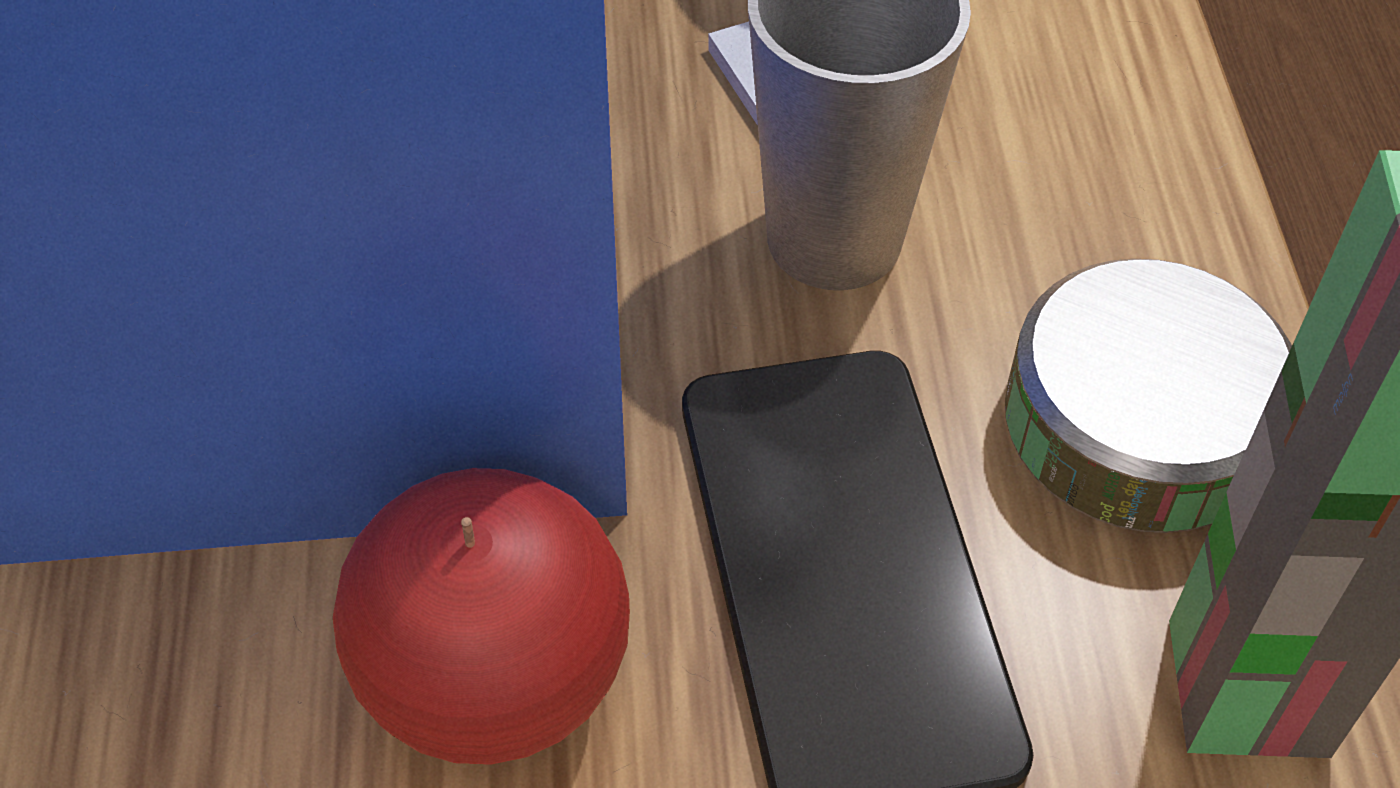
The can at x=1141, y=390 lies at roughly 0.527 m from the camera.
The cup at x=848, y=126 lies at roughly 0.522 m from the camera.
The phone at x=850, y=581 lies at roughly 0.518 m from the camera.
